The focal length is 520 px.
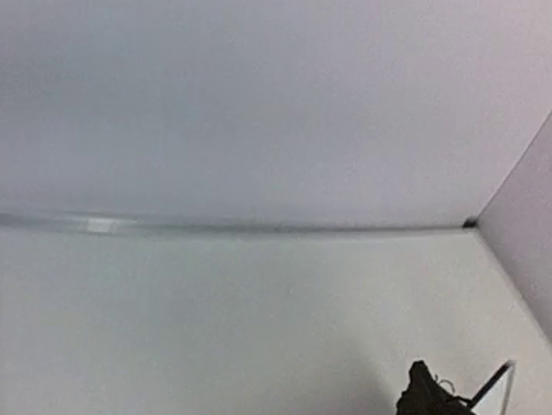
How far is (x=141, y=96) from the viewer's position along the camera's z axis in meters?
0.583

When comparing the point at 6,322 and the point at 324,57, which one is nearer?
the point at 6,322

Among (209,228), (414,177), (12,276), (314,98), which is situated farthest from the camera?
(414,177)

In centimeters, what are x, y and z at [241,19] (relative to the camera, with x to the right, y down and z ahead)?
(-3.5, -20.9, 55.1)

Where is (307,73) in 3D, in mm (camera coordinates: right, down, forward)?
(41, -165, 632)

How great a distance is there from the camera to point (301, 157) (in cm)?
73.4

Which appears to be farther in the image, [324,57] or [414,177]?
[414,177]

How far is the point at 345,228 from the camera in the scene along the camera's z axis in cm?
86.9

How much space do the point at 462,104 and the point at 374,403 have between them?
453 millimetres

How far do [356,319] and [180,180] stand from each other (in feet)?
1.016

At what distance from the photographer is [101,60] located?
53.3 cm

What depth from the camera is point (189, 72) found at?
22.85 inches

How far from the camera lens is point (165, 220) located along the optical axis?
2.422 feet

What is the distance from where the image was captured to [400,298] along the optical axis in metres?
0.775

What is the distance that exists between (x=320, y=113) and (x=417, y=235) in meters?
0.342

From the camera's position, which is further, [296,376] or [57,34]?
[296,376]

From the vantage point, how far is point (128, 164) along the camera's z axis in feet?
2.121

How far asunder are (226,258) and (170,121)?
20.6cm

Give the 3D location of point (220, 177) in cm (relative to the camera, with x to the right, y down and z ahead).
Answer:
(-7.7, -4.1, 71.1)

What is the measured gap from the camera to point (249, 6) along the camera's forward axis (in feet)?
1.778

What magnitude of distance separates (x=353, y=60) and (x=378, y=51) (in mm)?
37

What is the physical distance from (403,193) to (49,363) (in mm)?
612

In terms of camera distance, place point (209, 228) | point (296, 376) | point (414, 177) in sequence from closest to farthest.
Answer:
point (296, 376) < point (209, 228) < point (414, 177)
